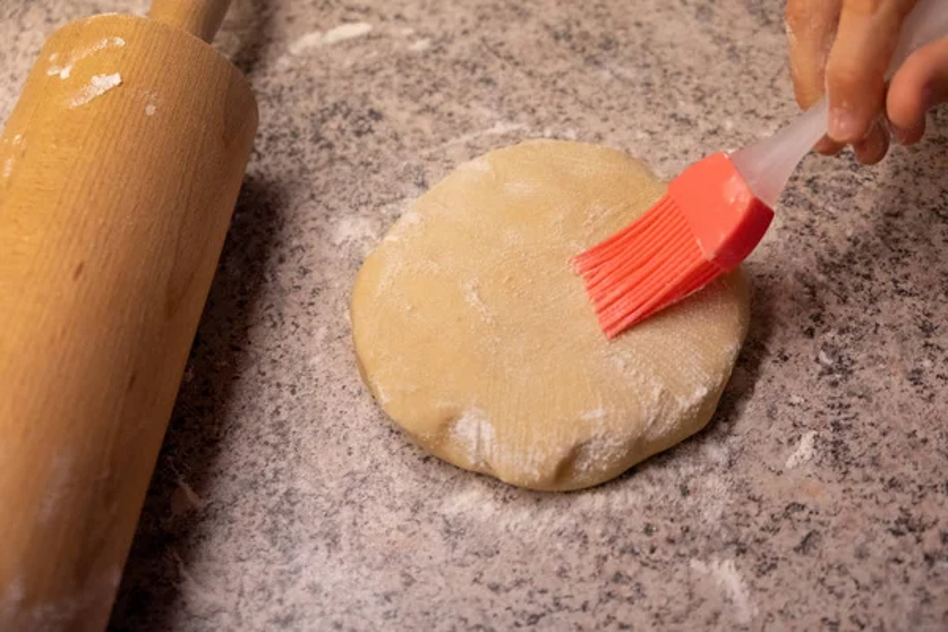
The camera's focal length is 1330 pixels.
### What's the camera depth reading for the red silicone brush head?
17.5 in

### Distance between the red silicone brush head at column 675, row 245 and the raw dough at column 533, row 324 please
2.1 in

### Distance of the raw dough from the lens?
17.7 in

